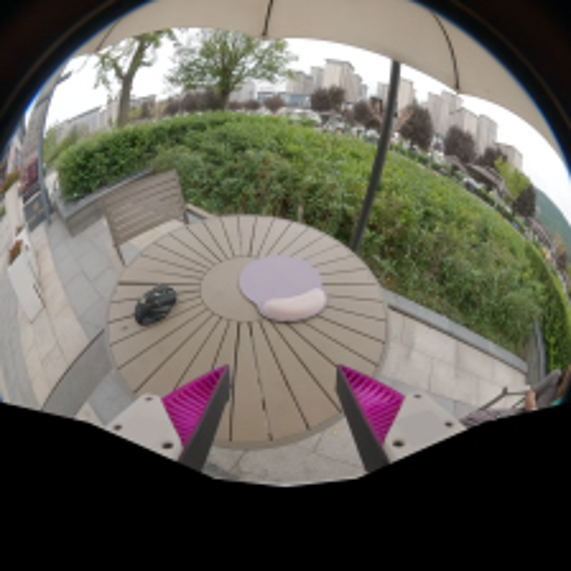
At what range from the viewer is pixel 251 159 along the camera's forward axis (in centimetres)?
203.4

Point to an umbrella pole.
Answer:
(381, 154)

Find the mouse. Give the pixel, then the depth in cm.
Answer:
(156,304), 46.2 cm

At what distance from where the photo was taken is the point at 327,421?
352mm

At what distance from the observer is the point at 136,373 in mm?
360

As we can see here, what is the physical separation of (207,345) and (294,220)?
179.8cm

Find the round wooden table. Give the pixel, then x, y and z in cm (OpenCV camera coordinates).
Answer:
(319,358), at (7.4, 15.9, 46.1)

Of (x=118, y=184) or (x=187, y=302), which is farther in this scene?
(x=118, y=184)

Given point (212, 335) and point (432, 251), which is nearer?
point (212, 335)

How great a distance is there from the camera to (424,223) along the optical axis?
5.039 feet

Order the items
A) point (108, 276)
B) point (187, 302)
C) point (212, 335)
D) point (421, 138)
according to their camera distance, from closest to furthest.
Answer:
1. point (212, 335)
2. point (187, 302)
3. point (421, 138)
4. point (108, 276)

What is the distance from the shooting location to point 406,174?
4.738 ft

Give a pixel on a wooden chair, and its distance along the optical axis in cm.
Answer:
(141, 205), 97.0 cm

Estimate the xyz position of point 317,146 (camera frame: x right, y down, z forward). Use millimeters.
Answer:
(298, -1307, 1806)

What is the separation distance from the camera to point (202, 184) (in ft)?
7.65

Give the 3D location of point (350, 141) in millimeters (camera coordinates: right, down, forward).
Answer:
(593, -1314, 1676)

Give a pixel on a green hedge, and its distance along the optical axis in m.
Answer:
[281, 166], 1.939 m

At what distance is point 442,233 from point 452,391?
4.179ft

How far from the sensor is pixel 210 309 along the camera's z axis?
0.52 metres

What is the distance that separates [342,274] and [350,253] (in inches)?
5.05

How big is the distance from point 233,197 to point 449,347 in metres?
2.61

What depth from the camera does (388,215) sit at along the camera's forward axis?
1650 mm
